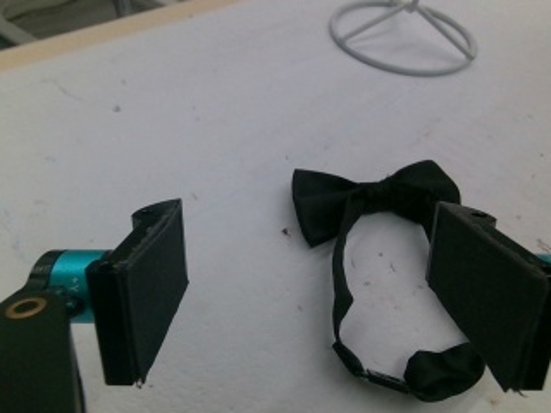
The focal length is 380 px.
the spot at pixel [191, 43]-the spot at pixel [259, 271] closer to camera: the spot at pixel [259, 271]
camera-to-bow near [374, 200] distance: 21.2 centimetres
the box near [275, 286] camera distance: no box visible
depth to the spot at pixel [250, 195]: 22.2 centimetres
